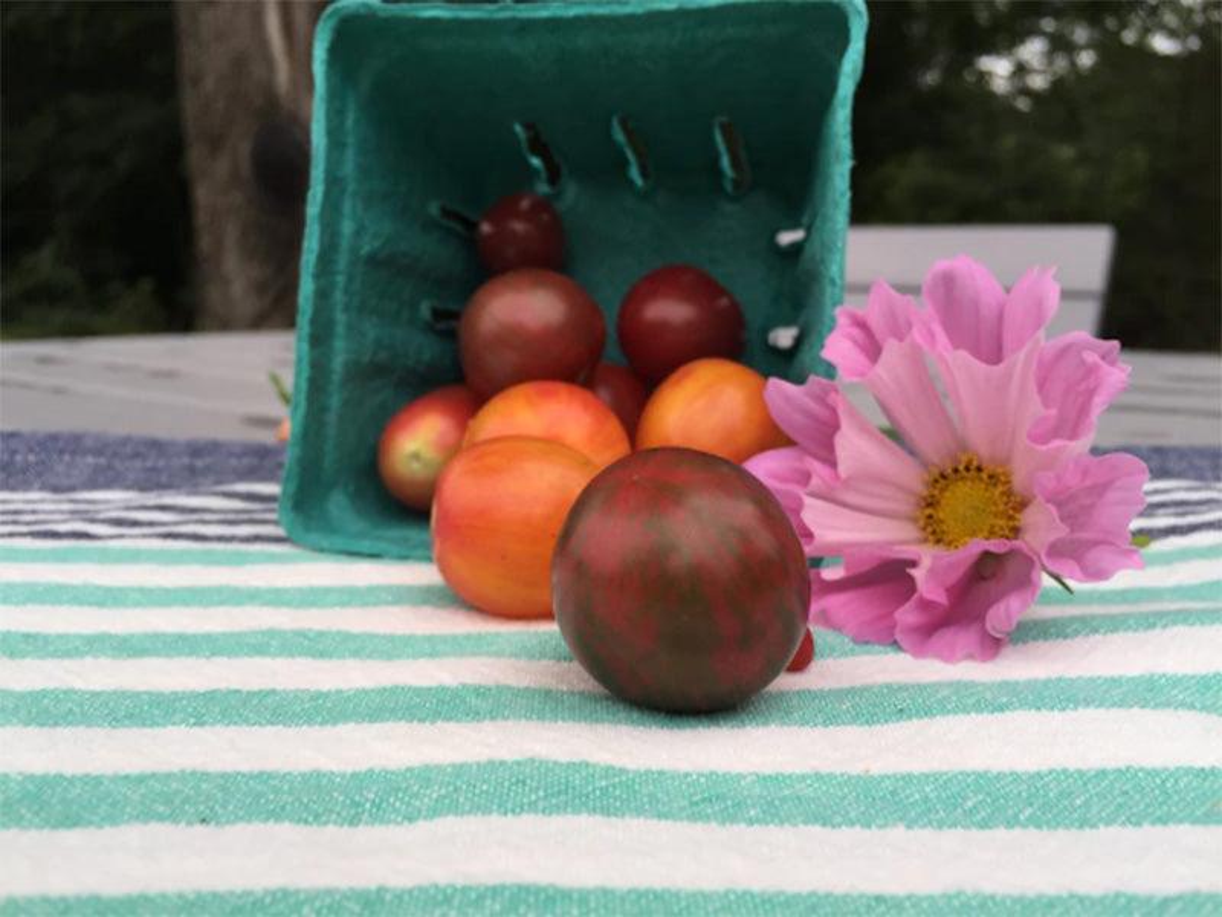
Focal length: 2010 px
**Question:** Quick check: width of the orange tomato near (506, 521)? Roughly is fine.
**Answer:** Approximately 3 cm

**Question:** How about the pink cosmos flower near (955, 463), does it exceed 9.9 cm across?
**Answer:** No

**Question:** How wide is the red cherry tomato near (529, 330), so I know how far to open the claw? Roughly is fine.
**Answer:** Approximately 3 cm

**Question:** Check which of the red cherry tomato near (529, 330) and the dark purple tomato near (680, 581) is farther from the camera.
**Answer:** The red cherry tomato

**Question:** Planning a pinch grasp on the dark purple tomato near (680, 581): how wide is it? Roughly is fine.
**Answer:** Approximately 4 cm

